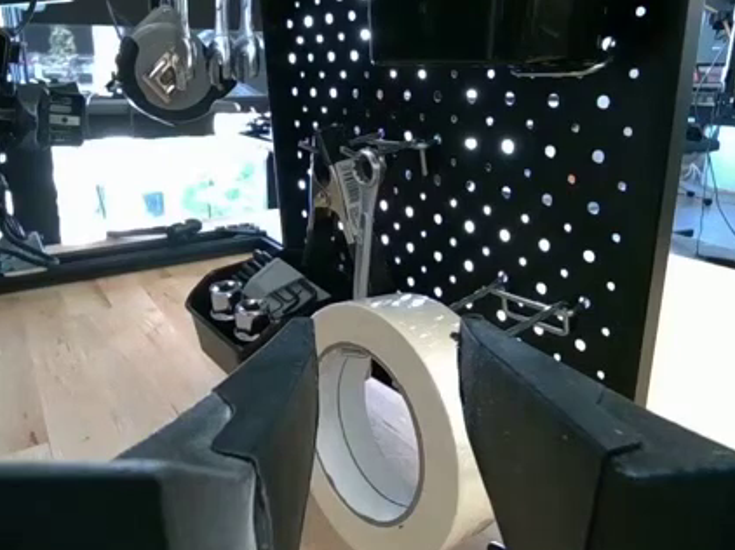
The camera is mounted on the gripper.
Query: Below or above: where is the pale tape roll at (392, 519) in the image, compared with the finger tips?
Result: below
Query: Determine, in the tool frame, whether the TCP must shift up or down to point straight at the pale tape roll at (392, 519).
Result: down
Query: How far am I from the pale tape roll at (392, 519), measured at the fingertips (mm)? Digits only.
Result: 177
